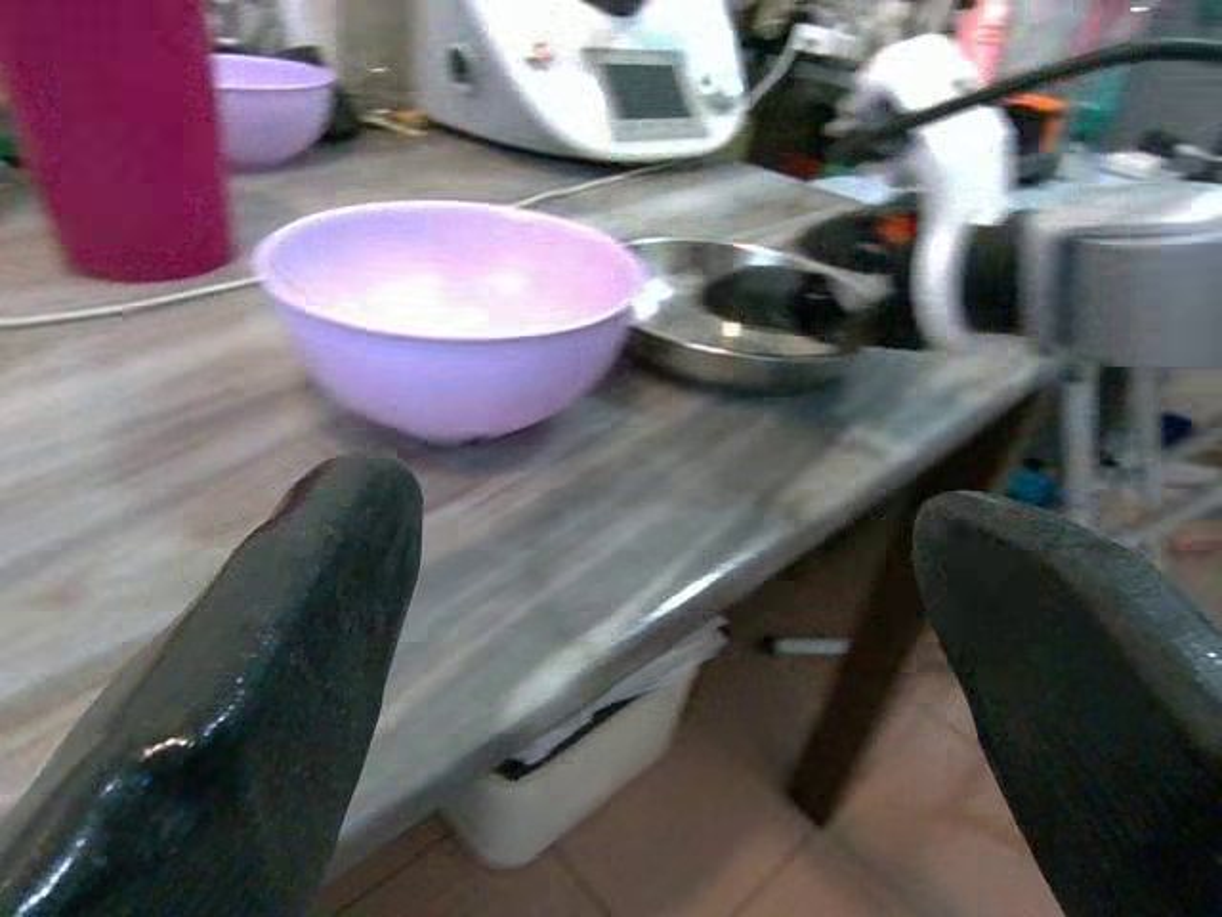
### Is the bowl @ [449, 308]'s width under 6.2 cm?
no

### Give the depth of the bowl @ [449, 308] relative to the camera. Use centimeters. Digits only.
35.0

